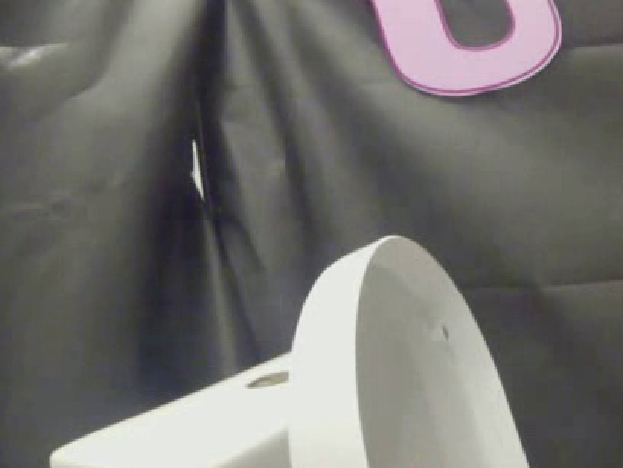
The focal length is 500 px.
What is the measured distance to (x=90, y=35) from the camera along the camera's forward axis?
633mm

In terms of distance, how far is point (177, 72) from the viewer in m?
0.698

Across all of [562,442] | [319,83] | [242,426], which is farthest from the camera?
[319,83]

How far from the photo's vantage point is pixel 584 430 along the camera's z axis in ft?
1.814

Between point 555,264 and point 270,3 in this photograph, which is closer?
point 555,264

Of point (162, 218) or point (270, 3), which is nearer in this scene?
point (162, 218)

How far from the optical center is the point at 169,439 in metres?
0.200

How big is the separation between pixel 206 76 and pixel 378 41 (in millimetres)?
280

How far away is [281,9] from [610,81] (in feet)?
1.860

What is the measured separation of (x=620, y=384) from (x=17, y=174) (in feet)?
2.682

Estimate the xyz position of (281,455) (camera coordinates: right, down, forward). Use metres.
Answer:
(-0.015, 0.106, 0.192)

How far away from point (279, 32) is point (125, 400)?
2.288 ft

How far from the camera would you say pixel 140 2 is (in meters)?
0.696

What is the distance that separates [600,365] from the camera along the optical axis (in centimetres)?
55.2

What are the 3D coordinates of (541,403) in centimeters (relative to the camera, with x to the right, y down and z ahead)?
(31.1, 25.8, 58.8)

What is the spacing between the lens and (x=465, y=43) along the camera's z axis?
681 millimetres

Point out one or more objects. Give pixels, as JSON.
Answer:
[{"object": "white toilet lid", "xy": [396, 380]}]

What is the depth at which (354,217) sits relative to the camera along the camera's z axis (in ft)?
2.360
